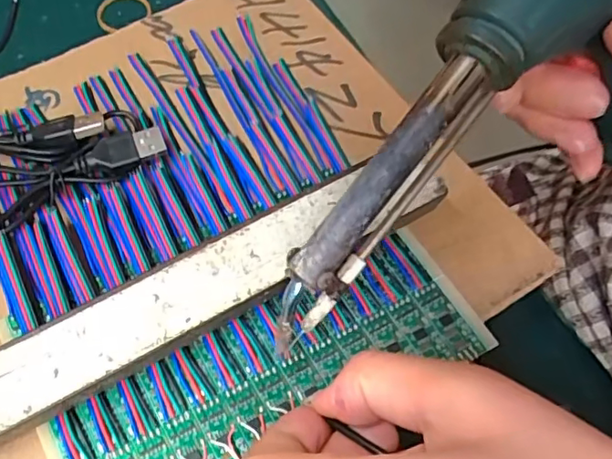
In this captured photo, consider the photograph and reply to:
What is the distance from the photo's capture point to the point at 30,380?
165 millimetres

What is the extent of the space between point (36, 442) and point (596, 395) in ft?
0.82

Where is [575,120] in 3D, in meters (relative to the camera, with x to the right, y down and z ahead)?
(0.094, -0.037, 0.224)

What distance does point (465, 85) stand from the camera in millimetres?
182

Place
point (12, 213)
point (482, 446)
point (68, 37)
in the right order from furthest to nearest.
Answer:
point (68, 37) > point (12, 213) > point (482, 446)

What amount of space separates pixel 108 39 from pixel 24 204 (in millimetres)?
103

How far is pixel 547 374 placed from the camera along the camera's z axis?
0.938ft

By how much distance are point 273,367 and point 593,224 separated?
0.18 metres

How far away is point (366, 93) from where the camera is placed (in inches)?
10.77

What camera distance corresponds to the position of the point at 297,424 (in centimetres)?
17.5

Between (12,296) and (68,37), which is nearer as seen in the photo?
(12,296)

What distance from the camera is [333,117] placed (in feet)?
0.87

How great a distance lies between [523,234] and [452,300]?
0.04m

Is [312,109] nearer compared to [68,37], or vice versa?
[312,109]

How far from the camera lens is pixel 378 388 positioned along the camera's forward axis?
0.547 ft

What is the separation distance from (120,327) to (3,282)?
6.0 centimetres

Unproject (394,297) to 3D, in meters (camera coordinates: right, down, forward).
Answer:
(0.033, 0.027, 0.222)

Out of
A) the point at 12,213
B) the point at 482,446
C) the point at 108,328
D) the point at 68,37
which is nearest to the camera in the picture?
the point at 482,446

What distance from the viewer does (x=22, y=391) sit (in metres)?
0.16

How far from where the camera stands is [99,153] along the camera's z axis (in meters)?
0.22

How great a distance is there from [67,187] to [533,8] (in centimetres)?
17.1

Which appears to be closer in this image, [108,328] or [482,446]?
[482,446]

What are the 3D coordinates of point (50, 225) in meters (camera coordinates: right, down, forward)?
(-0.102, -0.002, 0.207)
